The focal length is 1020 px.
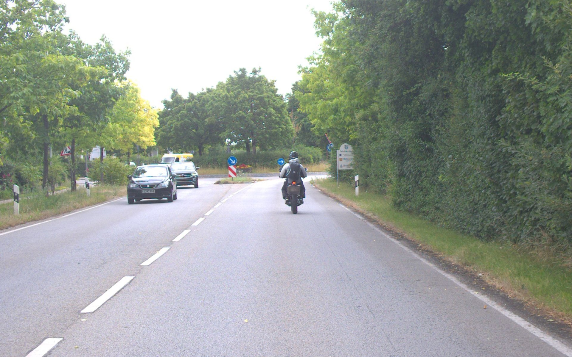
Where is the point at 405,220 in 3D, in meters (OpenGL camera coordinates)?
(2.88, -1.08, -24.24)

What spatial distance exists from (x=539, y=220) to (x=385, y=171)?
27.4 metres

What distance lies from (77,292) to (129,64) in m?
30.9

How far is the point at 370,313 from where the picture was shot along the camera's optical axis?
10209 mm

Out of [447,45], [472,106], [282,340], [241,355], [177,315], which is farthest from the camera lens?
[447,45]

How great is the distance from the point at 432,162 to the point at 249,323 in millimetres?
14622

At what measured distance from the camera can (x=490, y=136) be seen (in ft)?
55.5

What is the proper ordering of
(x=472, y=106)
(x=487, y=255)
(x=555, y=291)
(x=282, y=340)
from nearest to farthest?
(x=282, y=340) < (x=555, y=291) < (x=487, y=255) < (x=472, y=106)

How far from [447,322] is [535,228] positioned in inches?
221

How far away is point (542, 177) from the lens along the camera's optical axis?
14250 mm

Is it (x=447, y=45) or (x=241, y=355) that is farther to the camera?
(x=447, y=45)

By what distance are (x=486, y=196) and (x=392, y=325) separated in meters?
9.33

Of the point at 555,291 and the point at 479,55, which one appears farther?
the point at 479,55

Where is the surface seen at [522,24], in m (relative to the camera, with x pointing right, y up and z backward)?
(3.20, 2.01, -13.74)

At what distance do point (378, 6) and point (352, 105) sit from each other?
19309 millimetres

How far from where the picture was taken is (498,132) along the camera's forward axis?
53.5 feet

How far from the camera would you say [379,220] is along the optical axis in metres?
26.0

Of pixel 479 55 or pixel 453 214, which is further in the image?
pixel 453 214

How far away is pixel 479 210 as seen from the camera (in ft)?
61.2

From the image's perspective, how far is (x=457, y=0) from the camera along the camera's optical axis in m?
15.6

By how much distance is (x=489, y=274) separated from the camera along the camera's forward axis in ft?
45.3

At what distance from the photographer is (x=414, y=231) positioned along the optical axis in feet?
69.7

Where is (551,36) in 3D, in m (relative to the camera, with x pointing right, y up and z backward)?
(3.29, 1.70, -12.56)
